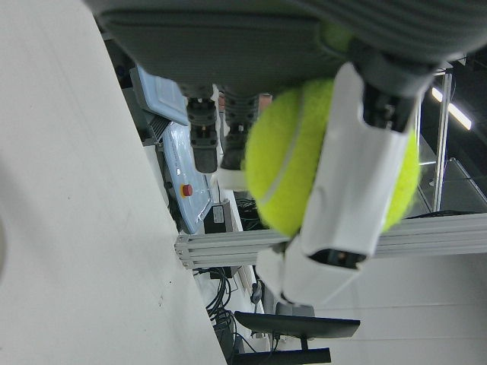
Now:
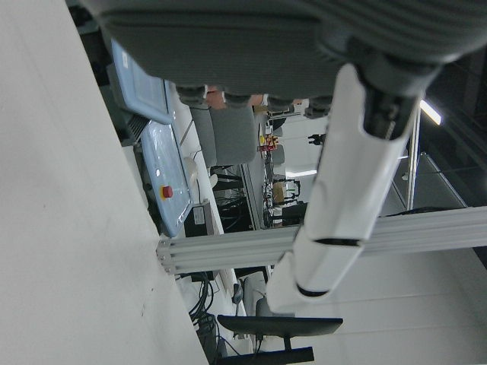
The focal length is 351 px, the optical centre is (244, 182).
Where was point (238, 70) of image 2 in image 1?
on the gripper
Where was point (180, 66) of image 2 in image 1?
on the gripper
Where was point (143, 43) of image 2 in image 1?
on the gripper
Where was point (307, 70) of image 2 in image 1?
on the gripper
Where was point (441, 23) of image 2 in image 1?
on the gripper
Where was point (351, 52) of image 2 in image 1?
on the gripper
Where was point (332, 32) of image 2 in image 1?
on the gripper
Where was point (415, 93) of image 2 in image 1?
on the gripper
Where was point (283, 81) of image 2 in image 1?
on the gripper
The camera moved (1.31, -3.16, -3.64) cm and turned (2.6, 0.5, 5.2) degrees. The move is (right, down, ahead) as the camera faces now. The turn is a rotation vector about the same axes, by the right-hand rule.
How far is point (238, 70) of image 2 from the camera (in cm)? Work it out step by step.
Same point in image 1: it moves with the camera, so can't triangulate
Depth: about 8.7 cm
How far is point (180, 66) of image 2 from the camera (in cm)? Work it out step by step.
Same point in image 1: it moves with the camera, so can't triangulate
Depth: about 8.7 cm
